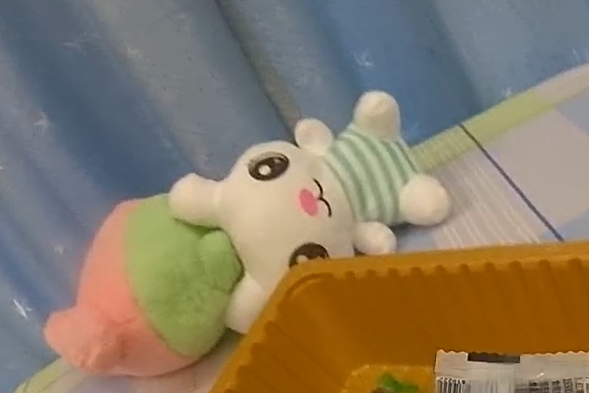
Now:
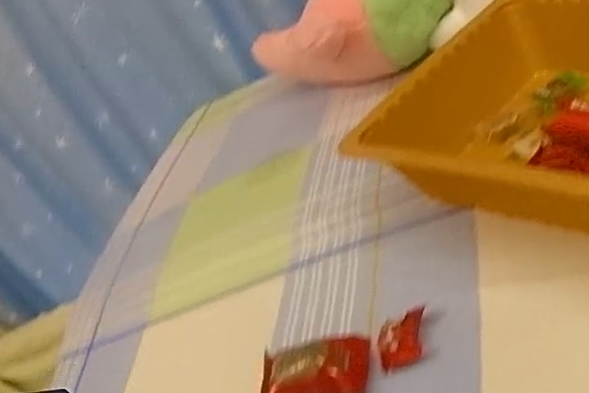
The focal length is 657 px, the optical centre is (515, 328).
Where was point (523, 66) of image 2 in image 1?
[338, 365]
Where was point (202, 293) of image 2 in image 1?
out of view
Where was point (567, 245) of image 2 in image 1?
out of view
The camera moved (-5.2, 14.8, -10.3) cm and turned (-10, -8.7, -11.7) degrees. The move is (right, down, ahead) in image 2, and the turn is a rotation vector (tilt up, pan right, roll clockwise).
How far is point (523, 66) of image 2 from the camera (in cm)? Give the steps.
Match in image 1: (338, 365)
Lens distortion: too large to triangulate
Depth ≈ 50.5 cm
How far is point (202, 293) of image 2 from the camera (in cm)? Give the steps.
Match in image 1: out of view, so can't triangulate
Depth ≈ 48.8 cm
